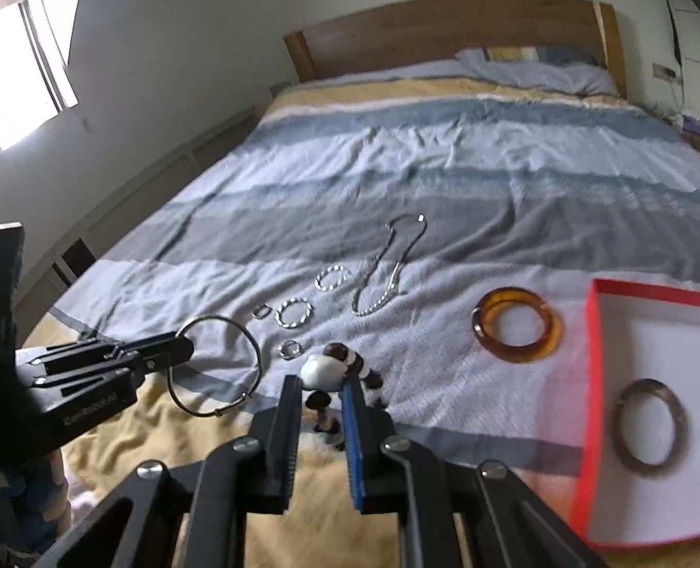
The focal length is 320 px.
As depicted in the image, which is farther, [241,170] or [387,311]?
[241,170]

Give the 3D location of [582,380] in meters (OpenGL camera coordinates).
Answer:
(0.186, -0.071, -0.192)

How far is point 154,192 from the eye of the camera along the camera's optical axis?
1352 mm

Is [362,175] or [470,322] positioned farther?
[362,175]

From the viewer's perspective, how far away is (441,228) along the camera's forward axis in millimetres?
380

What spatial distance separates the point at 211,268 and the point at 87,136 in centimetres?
126.5

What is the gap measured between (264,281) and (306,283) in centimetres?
6.3

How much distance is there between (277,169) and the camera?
2.453 ft

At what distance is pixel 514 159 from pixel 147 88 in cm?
168.5

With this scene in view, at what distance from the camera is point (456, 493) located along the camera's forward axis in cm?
6.1

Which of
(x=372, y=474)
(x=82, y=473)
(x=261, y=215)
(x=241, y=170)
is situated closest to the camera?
(x=372, y=474)

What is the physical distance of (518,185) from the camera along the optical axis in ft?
1.38

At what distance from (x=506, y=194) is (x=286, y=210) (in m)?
0.36

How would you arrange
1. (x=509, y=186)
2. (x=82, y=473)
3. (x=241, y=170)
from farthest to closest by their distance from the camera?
(x=241, y=170), (x=509, y=186), (x=82, y=473)

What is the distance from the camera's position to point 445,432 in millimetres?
199

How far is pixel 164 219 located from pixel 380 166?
57.7cm

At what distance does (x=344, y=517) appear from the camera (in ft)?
0.54

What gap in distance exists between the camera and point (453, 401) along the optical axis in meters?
0.22

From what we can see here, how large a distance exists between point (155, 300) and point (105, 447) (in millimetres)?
252

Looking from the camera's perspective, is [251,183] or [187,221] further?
[251,183]

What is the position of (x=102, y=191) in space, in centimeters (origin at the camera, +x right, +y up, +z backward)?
(-111.8, 44.9, -108.2)

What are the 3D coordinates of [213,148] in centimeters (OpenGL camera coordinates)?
(-79.9, 83.1, -166.4)

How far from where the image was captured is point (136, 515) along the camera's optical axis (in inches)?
1.56
